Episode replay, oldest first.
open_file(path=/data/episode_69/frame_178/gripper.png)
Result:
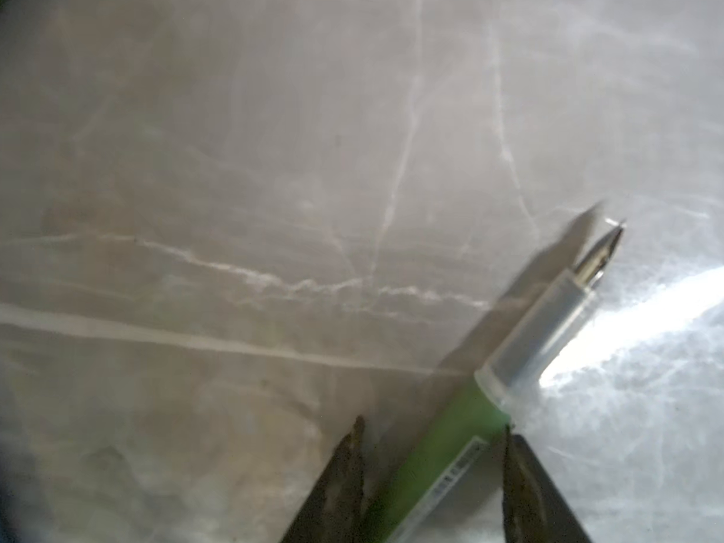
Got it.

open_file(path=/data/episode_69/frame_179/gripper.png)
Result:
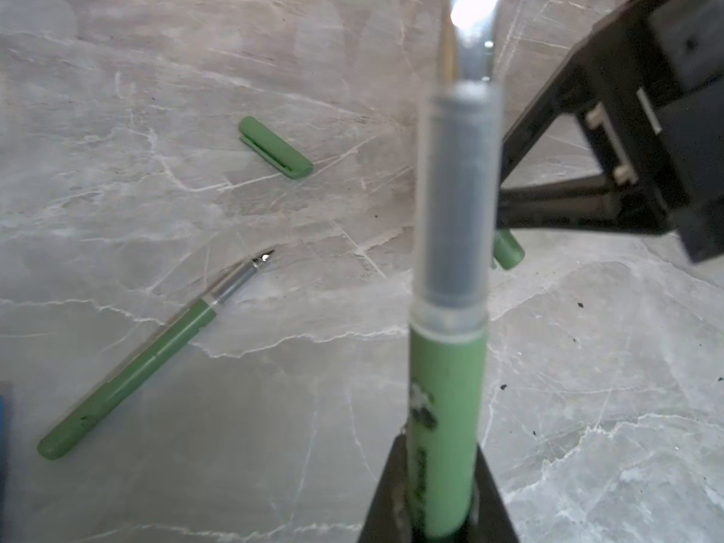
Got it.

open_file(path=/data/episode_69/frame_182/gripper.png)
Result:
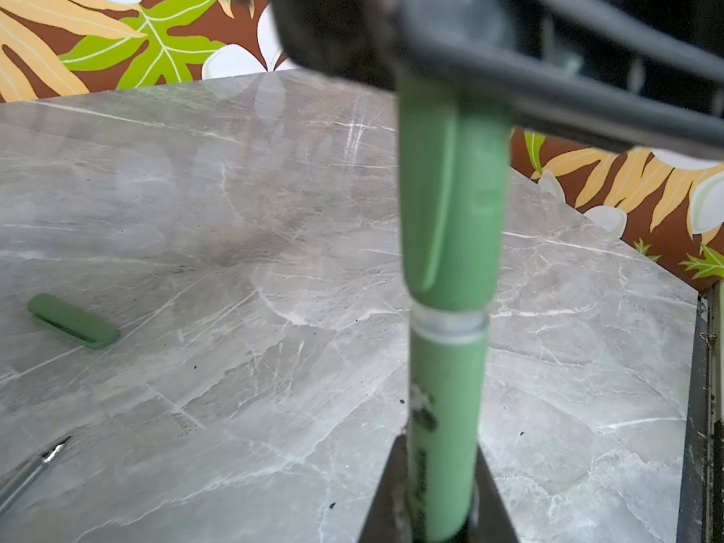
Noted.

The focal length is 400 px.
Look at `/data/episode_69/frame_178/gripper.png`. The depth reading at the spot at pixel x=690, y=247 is 7.9 cm.
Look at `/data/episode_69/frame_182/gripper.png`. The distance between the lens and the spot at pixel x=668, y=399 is 37.0 cm.
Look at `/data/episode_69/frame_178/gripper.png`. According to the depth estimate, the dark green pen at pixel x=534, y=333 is 8.3 cm from the camera.
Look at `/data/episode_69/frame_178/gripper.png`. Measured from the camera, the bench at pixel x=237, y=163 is 9.3 cm away.
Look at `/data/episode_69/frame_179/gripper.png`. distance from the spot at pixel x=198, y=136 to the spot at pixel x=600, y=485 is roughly 32.1 cm
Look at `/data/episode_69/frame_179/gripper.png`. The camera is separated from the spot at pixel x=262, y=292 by 24.2 cm.
